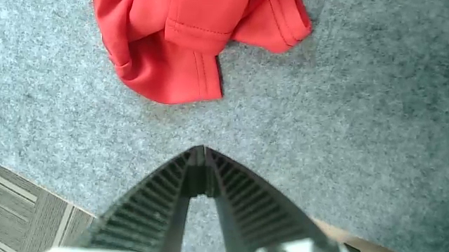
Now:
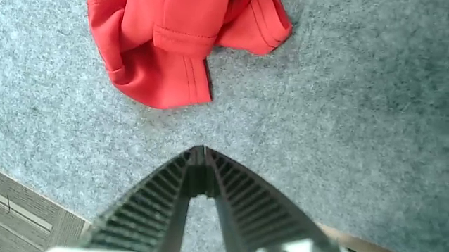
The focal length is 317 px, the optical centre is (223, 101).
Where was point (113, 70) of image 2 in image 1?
[121, 65]
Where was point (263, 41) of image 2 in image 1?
[282, 40]
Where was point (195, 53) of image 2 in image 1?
[210, 50]
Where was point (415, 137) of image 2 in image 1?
[428, 144]
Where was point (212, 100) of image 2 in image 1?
[222, 96]
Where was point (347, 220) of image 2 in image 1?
[355, 222]
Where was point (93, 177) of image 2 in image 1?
[94, 170]
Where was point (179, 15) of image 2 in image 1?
[196, 10]
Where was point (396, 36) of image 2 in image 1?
[418, 40]
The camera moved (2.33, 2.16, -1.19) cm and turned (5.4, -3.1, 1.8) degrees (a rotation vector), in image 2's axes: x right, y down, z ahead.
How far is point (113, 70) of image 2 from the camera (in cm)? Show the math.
Same point in image 1: (121, 65)
Lens distortion: small
With the camera's turn undone = (121, 65) rotated by (-5.4, 3.1, -1.8) degrees = (140, 98)
Parallax in y = 98 - 70 = 28 px
Pixels from centre = 98 - 101 = -3 px
Depth = (focal length * move down - pixels from centre * move ahead) / parallax = (317 * 2.16 - (-3) * (-1.19)) / 28 = (684.72 - 3.57) / 28 = 681.15 / 28 = 24.3 cm
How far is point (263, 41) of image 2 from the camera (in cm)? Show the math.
Same point in image 1: (282, 40)
Lens distortion: small
With the camera's turn undone = (282, 40) rotated by (-5.4, 3.1, -1.8) degrees = (298, 68)
Parallax in x = 298 - 263 = 35 px
Pixels from centre = 298 - 223 = 75 px
Depth = (focal length * move right - pixels from centre * move ahead) / parallax = (317 * 2.33 - 75 * (-1.19)) / 35 = (738.61 - (-89.25)) / 35 = 827.86 / 35 = 23.7 cm
